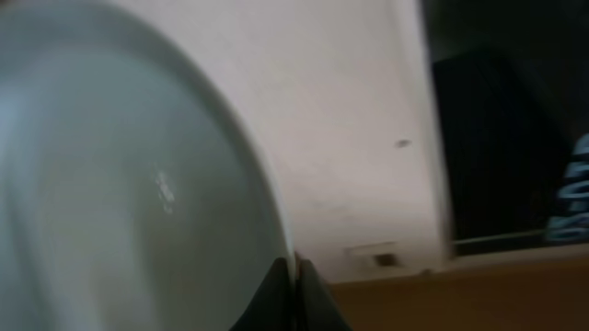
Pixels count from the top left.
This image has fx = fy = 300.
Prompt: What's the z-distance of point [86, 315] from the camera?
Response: approximately 0.155 m

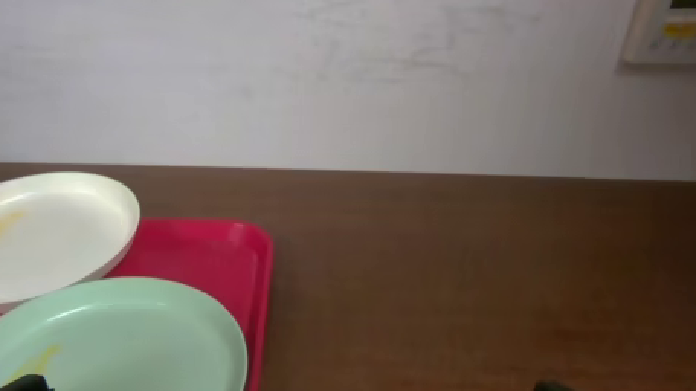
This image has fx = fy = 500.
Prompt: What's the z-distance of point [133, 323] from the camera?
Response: approximately 0.345 m

